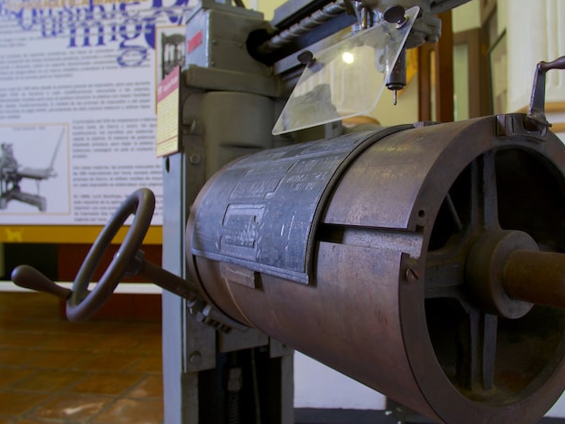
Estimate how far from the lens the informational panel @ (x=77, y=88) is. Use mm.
approximately 1915 millimeters

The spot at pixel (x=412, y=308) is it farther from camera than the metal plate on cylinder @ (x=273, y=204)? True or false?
false

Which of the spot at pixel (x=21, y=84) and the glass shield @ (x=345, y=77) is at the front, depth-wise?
the glass shield @ (x=345, y=77)

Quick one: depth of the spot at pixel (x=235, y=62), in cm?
approximately 105.8 centimeters

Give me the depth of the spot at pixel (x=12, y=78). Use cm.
approximately 193.2 centimeters

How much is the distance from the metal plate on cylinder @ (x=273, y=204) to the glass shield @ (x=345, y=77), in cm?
approximately 21.0 centimeters

